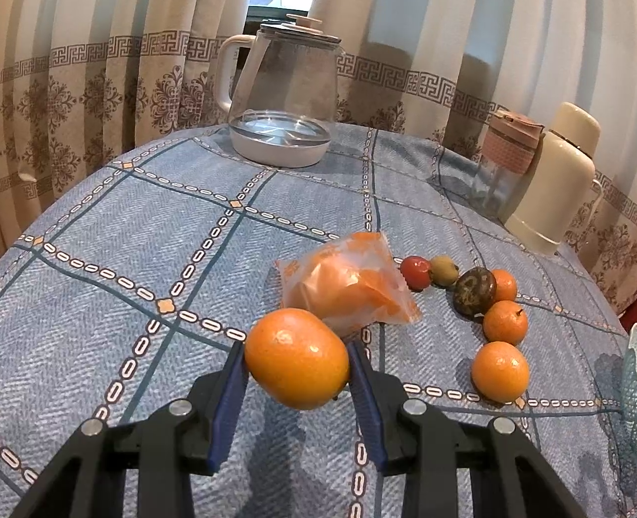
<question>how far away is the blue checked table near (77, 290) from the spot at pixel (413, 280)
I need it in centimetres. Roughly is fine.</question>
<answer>25 centimetres</answer>
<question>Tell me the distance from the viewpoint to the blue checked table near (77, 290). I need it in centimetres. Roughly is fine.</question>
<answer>15 centimetres</answer>
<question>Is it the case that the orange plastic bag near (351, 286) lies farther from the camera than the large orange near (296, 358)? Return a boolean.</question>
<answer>true</answer>
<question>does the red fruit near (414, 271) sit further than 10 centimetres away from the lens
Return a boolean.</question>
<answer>true</answer>
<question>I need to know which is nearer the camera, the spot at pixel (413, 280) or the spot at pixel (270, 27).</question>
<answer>the spot at pixel (413, 280)</answer>
